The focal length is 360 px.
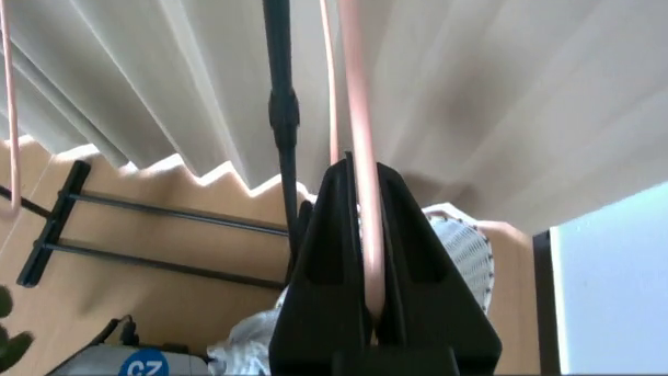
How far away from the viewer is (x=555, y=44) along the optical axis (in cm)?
57.1

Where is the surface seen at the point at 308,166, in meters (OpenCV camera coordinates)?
(-0.072, -0.061, 1.007)

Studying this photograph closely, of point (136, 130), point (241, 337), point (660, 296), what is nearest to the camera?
point (241, 337)

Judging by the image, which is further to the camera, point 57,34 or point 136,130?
point 136,130

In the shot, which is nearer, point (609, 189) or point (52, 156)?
point (609, 189)

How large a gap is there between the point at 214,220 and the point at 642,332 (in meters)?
1.076

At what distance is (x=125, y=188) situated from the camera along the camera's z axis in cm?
107.6

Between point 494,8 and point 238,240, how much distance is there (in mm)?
853

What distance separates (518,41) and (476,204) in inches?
27.10

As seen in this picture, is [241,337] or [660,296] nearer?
[241,337]

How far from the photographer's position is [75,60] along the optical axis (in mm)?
652

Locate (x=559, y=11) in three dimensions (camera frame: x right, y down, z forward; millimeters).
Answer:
(327, -256, 511)

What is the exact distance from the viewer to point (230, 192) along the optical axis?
109.6cm

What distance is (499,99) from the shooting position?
2.338ft

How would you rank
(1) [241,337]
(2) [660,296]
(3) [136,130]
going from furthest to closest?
(3) [136,130], (2) [660,296], (1) [241,337]

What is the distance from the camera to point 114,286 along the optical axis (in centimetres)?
97.6

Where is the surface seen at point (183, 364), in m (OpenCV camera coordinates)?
(-0.307, 0.360, 0.722)

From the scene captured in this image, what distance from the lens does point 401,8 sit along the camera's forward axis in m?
0.507

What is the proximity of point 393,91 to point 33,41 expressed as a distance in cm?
62.8

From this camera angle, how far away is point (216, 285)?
39.43 inches

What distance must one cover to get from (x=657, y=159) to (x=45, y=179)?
5.068 feet

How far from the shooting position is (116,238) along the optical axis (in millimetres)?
1020

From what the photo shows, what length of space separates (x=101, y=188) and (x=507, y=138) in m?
1.152
